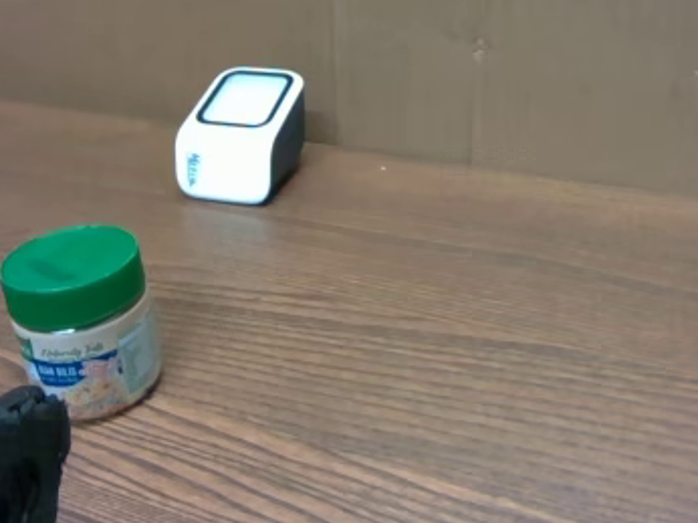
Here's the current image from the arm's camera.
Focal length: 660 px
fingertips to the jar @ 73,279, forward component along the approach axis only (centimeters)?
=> The jar @ 73,279 is 19.3 centimeters ahead.
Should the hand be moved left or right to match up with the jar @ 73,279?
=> Left, judging by the image.
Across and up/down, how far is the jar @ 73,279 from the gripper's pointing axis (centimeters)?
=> Go 15.9 centimeters left and 10.1 centimeters down.
